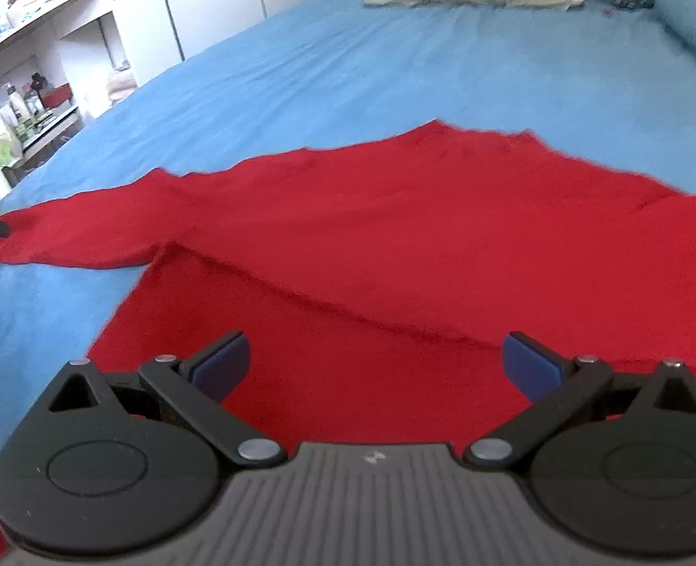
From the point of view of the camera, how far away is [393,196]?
1.026 ft

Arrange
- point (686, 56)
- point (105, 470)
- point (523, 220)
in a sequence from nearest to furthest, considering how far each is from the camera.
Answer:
point (105, 470) < point (523, 220) < point (686, 56)

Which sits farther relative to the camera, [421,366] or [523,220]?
[523,220]

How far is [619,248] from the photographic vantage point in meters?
0.226

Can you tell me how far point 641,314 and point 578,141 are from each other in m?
0.241

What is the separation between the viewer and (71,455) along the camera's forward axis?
52 mm

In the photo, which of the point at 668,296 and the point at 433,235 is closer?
the point at 668,296

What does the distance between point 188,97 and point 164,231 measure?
42.8 centimetres

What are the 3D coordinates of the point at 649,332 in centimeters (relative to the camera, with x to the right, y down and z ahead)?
(17.0, 3.2, 17.6)

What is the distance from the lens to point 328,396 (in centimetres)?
20.0

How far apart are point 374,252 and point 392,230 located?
0.026m

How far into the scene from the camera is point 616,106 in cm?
39.1

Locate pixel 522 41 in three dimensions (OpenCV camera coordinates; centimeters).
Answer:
(34.8, -48.4, 63.0)

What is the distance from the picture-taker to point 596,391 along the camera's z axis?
0.072m

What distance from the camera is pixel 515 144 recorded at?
1.101 feet

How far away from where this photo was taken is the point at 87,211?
15.50 inches

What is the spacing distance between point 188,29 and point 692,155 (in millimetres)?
1409

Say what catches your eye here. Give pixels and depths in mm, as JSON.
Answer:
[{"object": "blue bedsheet", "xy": [368, 72], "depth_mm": 573}]
